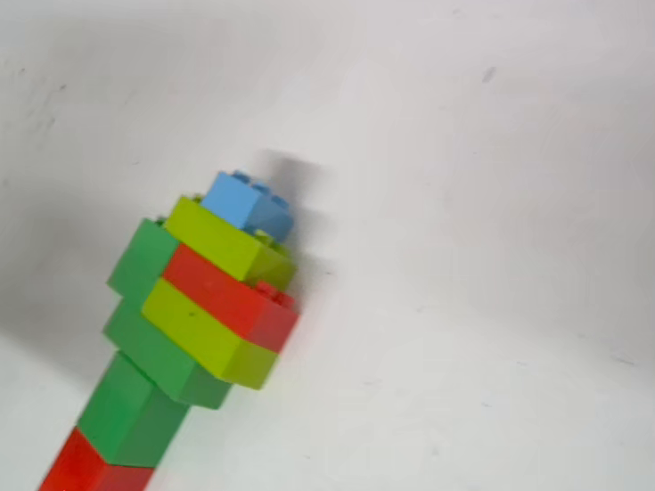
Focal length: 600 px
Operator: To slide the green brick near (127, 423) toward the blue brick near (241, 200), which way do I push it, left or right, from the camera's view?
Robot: right
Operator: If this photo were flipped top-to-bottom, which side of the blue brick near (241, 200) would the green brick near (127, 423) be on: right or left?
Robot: left
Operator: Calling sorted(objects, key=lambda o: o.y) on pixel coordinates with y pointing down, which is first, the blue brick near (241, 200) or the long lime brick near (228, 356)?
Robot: the blue brick
